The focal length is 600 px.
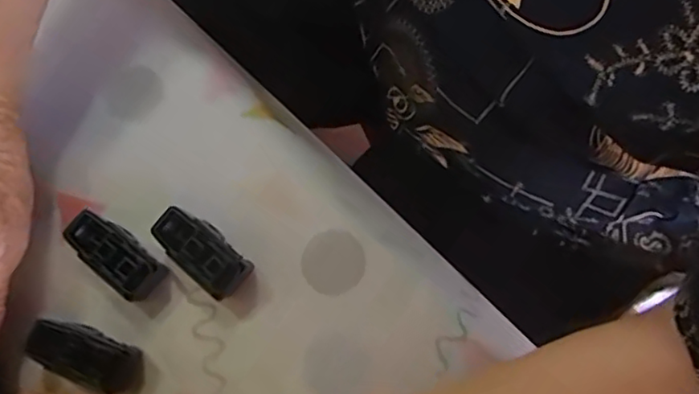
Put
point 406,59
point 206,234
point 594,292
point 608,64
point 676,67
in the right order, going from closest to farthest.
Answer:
point 676,67 < point 608,64 < point 206,234 < point 406,59 < point 594,292

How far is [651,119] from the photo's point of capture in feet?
0.735

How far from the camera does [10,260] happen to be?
28.5 centimetres

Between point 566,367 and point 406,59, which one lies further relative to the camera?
point 406,59

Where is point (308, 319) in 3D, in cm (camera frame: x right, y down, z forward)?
(-2.0, 6.1, 30.1)

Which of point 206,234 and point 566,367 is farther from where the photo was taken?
point 206,234

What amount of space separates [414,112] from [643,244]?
0.160 m

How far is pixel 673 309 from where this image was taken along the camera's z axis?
0.825ft

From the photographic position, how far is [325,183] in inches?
12.48

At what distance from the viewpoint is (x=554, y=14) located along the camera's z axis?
23.6cm

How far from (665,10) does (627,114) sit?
0.043 metres

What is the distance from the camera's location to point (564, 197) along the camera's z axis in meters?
0.354

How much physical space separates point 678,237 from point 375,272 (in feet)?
0.646

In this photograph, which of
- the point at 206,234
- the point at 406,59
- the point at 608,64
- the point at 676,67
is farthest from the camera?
the point at 406,59

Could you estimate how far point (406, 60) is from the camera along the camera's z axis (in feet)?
1.171

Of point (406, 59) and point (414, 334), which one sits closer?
point (414, 334)

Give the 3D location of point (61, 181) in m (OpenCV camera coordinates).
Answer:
(-0.154, -0.008, 0.317)

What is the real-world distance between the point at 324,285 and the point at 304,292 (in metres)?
0.011

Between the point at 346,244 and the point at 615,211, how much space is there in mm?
163

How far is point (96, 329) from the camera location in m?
0.301

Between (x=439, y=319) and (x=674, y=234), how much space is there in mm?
169

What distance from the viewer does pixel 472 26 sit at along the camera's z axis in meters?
0.290

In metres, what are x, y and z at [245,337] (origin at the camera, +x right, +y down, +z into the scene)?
(-0.052, 0.070, 0.302)
